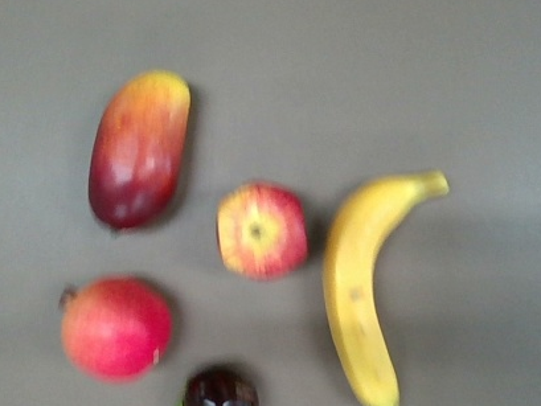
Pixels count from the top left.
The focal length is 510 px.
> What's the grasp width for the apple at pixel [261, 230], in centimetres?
Best guess: 6.1 cm.
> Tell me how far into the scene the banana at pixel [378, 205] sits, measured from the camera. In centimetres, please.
37.7 cm.
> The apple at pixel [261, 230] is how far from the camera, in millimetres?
Maybe 354 mm.
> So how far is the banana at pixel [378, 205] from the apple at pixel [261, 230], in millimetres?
The distance is about 92 mm.
